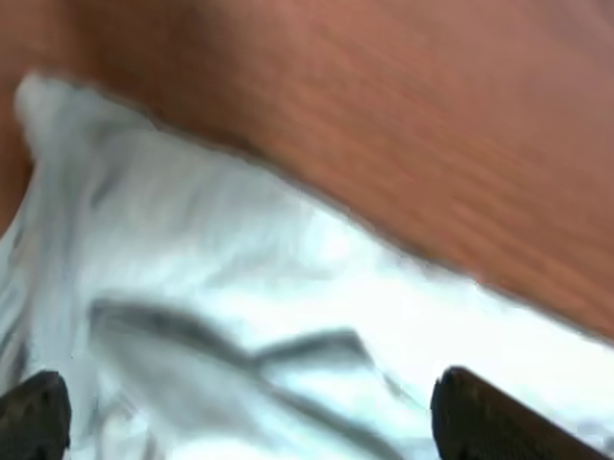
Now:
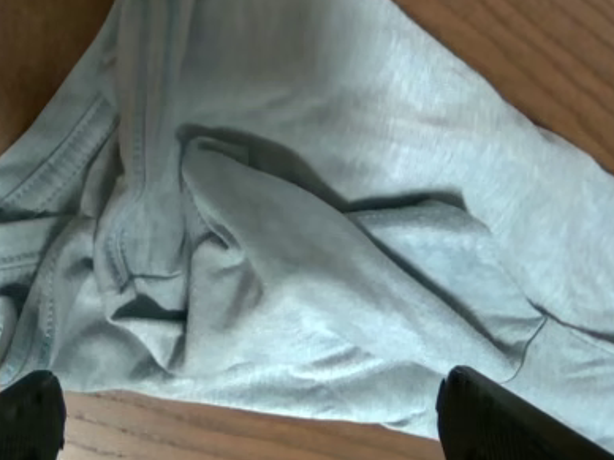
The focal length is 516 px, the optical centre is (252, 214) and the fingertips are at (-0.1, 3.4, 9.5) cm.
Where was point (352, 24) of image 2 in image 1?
[238, 201]
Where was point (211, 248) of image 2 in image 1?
[116, 422]
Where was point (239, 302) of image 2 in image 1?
out of view
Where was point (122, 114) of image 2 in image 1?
[32, 299]
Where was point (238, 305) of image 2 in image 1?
out of view
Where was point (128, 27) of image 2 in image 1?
[33, 234]
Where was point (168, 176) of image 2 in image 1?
[79, 350]
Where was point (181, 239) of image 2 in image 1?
[92, 407]
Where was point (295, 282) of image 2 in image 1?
[193, 446]
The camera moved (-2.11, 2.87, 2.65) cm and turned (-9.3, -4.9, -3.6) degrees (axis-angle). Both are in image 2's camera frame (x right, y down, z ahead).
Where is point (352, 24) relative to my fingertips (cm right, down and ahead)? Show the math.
In image 1: (238, 201)
Lens distortion: small
With the camera's turn undone = (238, 201) rotated by (9.3, 4.9, 3.6) degrees = (286, 117)
Parallax in y = 117 - 24 = 93 px
Pixels from centre = 117 - 214 = -97 px
Depth = (focal length × move down - pixels from centre × move ahead) / parallax = (516 × 2.87 - (-97) × 2.65) / 93 = (1480.92 - (-257.05)) / 93 = 1737.97 / 93 = 18.7 cm
Right of the camera = (x - centre x) × depth / focal length = (352 - 252) × 18.7 / 516 = 3.6 cm
Down from the camera = (y - centre y) × depth / focal length = (24 - 214) × 18.7 / 516 = -6.9 cm
Offset = (right, down, depth) - fingertips = (3.6, -6.9, 18.7) - (-0.1, 3.4, 9.5) = (3.7, -10.3, 9.2) cm
Would closing now pinch that exact spot? no
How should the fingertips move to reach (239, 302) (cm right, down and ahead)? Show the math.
In image 1: out of view, so can't triangulate
Estimated depth ≈ 18.1 cm
Right of the camera = (x - centre x) × depth / focal length = (239 - 252) × 18.1 / 516 = -0.5 cm
Down from the camera = (y - centre y) × depth / focal length = (302 - 214) × 18.1 / 516 = 3.1 cm
Offset = (right, down, depth) - fingertips = (-0.5, 3.1, 18.1) - (-0.1, 3.4, 9.5) = (-0.4, -0.3, 8.6) cm
Would closing now pinch that exact spot? no
